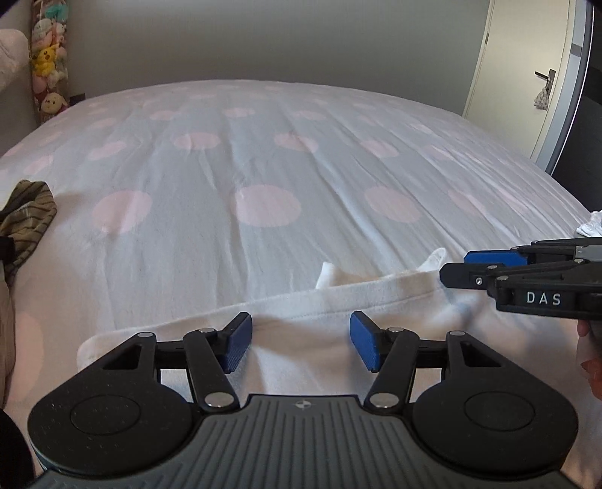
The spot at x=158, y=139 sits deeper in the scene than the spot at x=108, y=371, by 315 mm.
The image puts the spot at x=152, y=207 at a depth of 254 mm.
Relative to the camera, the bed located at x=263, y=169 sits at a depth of 335 mm.
